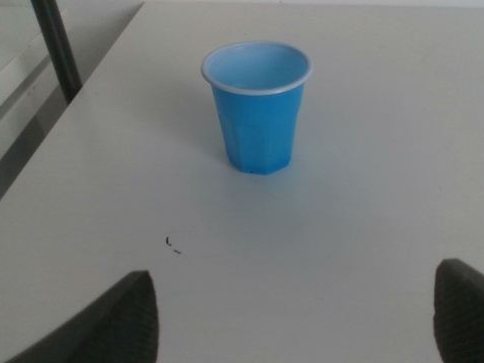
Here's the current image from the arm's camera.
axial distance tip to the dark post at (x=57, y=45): 32 cm
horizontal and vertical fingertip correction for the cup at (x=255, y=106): 2 cm left / 1 cm up
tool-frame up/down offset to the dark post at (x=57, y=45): 4 cm up
